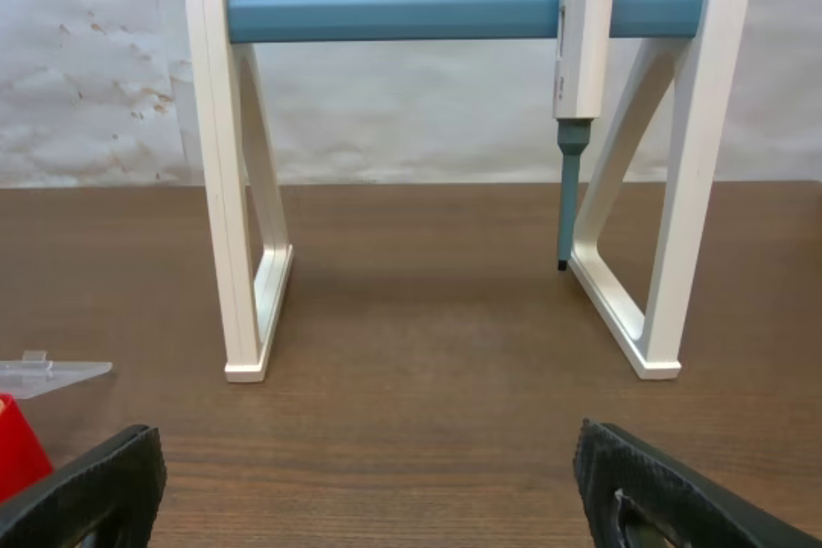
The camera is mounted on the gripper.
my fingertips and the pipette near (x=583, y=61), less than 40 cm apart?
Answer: yes
